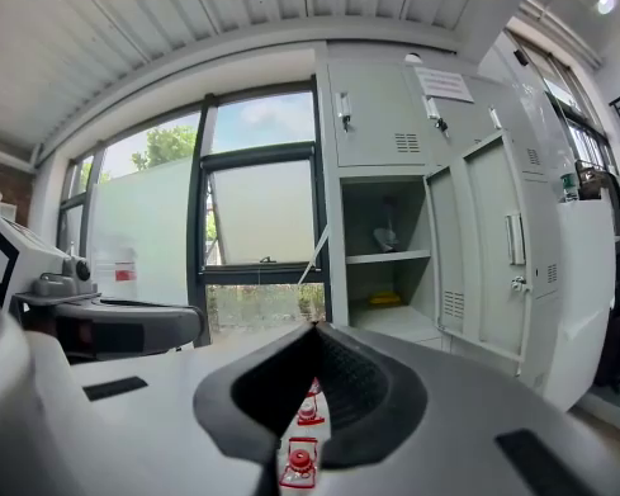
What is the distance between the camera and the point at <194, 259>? Roughly 1.19m from the viewpoint.
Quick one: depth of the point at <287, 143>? Estimated at 1.20m.
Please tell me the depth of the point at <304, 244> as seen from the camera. I'd estimate 1.33m.
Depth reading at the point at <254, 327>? It's 1.38m away.
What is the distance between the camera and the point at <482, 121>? Approximately 0.43m.
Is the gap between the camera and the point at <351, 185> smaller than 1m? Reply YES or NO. YES
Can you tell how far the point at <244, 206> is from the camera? It's 1.35m away.
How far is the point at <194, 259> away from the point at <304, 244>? 0.76m
